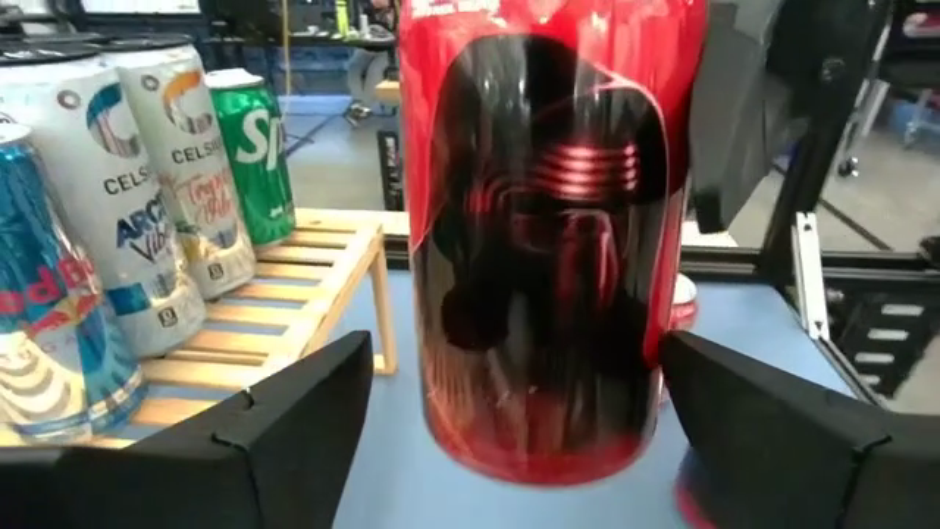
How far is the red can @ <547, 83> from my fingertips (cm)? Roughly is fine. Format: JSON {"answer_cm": 6}
